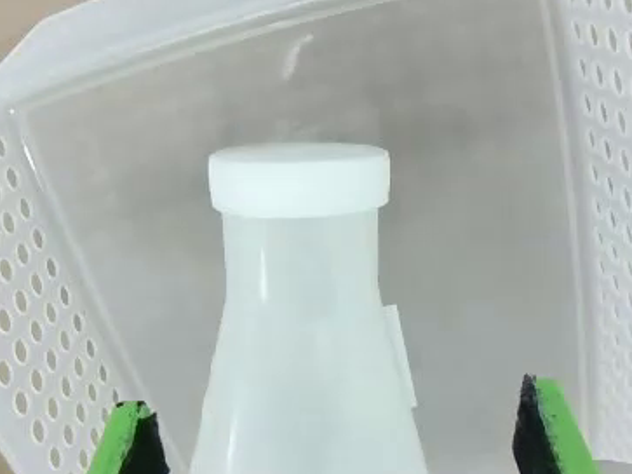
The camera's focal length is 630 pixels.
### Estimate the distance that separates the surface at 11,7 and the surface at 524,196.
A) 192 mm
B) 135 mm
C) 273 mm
A

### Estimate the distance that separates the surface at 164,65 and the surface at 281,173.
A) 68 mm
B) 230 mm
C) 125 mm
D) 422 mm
A

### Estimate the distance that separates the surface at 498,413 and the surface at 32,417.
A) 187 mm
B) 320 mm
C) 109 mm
A

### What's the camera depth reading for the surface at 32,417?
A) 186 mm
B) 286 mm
A

